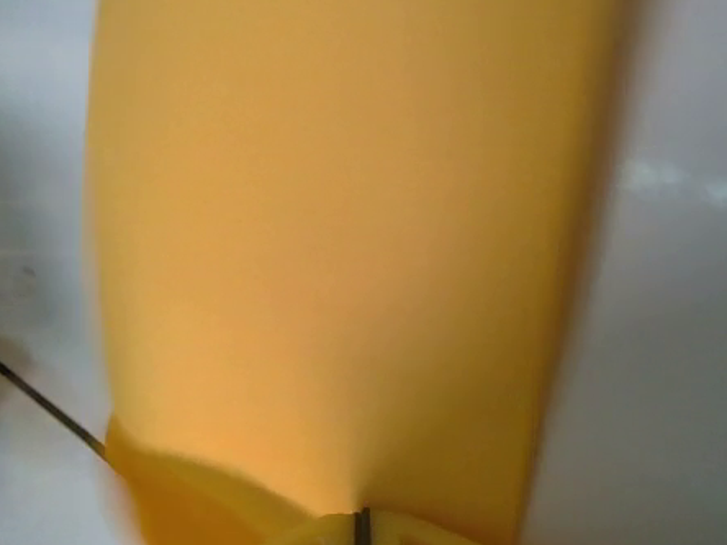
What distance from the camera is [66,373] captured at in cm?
15.4

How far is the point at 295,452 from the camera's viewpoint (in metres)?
0.102

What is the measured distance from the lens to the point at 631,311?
2.65 inches

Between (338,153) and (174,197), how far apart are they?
1.55 inches

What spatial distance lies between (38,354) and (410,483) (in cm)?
11.8

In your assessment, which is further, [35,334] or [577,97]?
[35,334]

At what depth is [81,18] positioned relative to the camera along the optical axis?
128mm

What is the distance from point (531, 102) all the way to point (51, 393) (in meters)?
0.142

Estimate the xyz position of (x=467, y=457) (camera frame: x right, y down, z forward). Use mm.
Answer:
(13, 23, 81)

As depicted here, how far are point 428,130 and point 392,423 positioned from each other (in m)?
0.039

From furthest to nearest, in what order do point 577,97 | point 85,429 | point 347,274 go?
point 85,429 → point 347,274 → point 577,97

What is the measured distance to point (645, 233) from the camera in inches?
2.58

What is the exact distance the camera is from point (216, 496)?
0.118 meters

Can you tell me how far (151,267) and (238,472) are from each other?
1.65 inches

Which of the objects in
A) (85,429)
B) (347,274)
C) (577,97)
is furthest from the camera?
(85,429)

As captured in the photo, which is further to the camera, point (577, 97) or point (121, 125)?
point (121, 125)

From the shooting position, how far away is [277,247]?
9.9cm

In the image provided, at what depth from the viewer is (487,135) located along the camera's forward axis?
74 mm

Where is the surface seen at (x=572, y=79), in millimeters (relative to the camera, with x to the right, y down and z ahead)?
(21, -20, 68)

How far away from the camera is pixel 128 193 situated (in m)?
0.124

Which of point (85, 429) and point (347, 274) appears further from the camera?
point (85, 429)

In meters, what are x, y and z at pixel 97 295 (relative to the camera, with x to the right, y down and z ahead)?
(-0.058, 0.005, 0.139)

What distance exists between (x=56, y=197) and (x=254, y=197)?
0.068m
